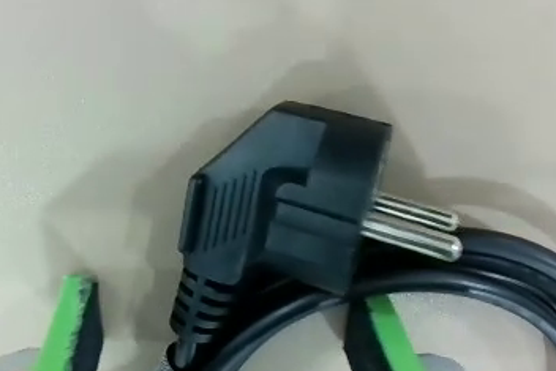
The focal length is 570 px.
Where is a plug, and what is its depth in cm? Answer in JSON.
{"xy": [288, 201], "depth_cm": 10.7}
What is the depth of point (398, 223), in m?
0.11
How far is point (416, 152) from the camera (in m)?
0.13
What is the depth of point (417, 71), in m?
0.12
